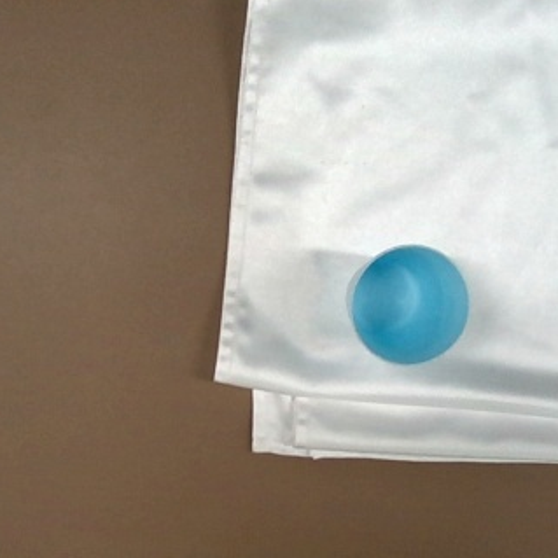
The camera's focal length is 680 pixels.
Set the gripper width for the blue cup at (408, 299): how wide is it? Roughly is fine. 3 inches
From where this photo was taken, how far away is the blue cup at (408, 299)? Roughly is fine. 18 inches
